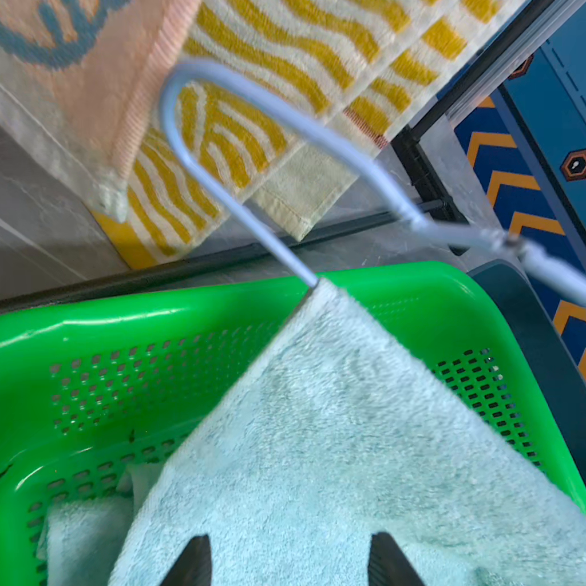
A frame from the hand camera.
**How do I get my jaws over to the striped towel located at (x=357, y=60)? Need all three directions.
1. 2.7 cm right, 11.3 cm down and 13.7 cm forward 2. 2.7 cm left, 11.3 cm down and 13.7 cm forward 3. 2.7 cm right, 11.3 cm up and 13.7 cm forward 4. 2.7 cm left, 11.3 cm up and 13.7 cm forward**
3.

